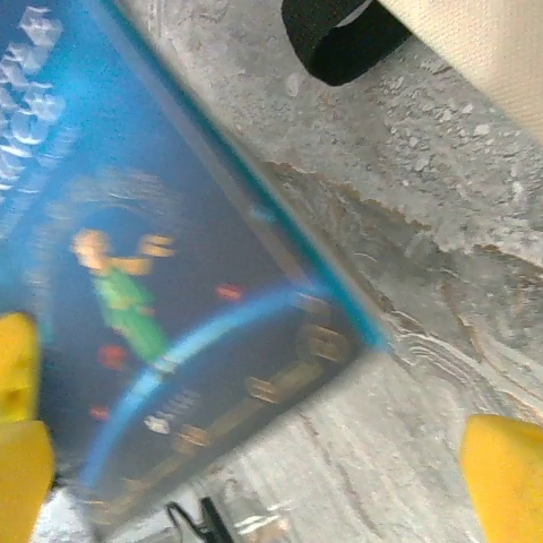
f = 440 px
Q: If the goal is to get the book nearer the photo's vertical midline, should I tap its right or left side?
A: left
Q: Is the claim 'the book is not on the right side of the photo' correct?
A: yes
